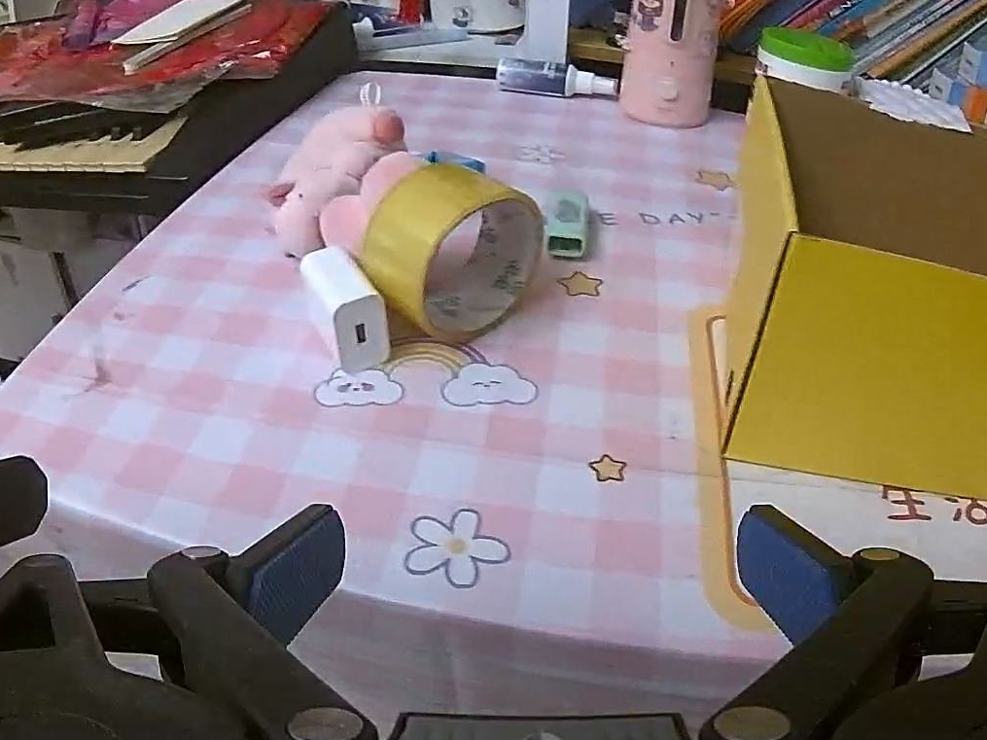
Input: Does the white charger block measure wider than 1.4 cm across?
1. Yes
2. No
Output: 1.
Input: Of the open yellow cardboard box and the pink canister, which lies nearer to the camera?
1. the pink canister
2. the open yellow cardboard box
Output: 2.
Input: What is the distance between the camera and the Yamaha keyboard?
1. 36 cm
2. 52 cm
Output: 2.
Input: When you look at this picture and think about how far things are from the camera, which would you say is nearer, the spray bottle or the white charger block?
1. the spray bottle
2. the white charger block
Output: 2.
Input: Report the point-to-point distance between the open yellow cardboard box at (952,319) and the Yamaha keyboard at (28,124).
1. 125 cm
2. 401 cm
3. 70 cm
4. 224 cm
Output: 3.
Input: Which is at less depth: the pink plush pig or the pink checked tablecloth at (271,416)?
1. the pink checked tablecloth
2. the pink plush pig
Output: 1.
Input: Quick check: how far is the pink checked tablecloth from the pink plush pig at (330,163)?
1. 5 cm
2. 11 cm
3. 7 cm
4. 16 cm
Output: 4.
